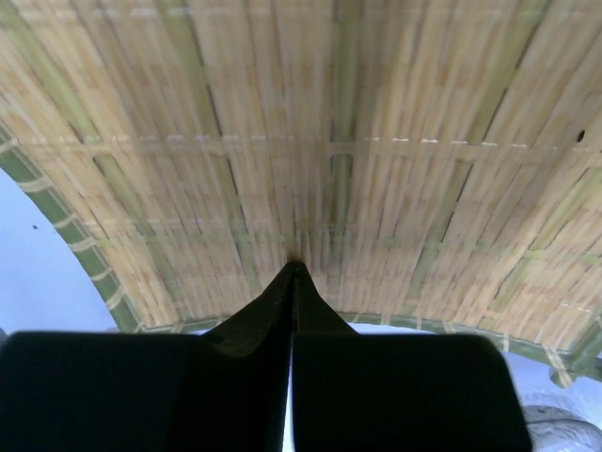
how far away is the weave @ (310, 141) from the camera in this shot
11.1 centimeters
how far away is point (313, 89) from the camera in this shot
10.0 centimeters
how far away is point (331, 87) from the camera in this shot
10.0 centimeters
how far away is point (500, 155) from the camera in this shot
11.4 centimeters
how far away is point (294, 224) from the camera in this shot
13.3 centimeters
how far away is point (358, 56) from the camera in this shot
9.5 centimeters
